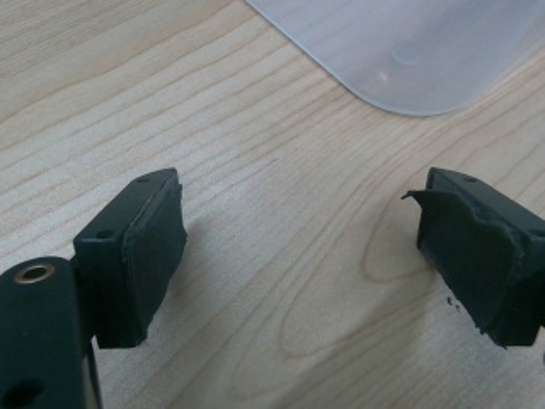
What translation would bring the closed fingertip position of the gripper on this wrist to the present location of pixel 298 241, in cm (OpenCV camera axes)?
(-0.3, 0.9, -0.4)

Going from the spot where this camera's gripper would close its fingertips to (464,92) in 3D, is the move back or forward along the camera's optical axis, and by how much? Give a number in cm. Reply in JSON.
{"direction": "forward", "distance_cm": 1.9}

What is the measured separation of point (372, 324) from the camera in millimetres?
98

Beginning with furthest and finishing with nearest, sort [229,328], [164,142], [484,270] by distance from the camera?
[164,142] → [229,328] → [484,270]

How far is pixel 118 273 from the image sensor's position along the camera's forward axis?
6.6 centimetres

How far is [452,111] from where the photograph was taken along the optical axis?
12.8 cm

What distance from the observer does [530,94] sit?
13.2cm

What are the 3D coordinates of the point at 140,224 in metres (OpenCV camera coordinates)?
(-0.025, 0.004, 0.072)

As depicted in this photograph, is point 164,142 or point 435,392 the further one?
point 164,142

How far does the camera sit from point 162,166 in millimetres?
117

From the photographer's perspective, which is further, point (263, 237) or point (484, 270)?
point (263, 237)

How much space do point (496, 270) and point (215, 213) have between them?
0.07 m

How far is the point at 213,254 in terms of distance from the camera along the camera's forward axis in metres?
0.10

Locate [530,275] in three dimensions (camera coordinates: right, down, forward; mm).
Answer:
(46, 13, 65)

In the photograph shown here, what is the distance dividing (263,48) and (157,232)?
91mm

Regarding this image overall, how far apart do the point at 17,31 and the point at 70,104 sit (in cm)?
4.4

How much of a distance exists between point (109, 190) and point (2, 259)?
3.4cm

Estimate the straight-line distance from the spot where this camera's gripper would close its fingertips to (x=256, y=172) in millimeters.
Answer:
21

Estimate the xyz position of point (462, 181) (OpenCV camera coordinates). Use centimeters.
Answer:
(4.4, -0.5, 8.4)

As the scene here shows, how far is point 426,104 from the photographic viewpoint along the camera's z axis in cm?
12.9

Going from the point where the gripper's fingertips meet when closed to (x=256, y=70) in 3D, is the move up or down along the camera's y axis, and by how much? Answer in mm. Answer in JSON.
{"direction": "up", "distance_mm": 50}

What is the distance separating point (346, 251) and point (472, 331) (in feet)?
0.13

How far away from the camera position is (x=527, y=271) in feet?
0.21

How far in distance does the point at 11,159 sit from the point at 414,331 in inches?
5.16

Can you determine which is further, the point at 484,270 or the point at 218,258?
the point at 218,258

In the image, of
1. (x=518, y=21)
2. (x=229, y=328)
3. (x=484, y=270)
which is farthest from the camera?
(x=518, y=21)

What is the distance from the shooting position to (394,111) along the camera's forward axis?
12.7cm
